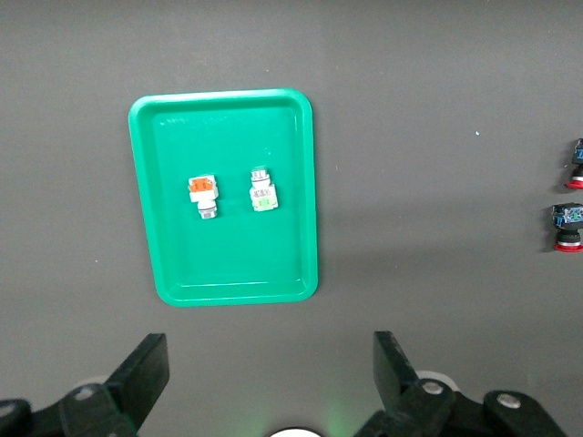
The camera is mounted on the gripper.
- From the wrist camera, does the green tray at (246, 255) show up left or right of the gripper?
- Left, no doubt.
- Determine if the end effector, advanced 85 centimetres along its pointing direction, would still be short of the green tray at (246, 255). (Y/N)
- N.
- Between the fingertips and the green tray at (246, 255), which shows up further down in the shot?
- In the shot, the fingertips appear further down.
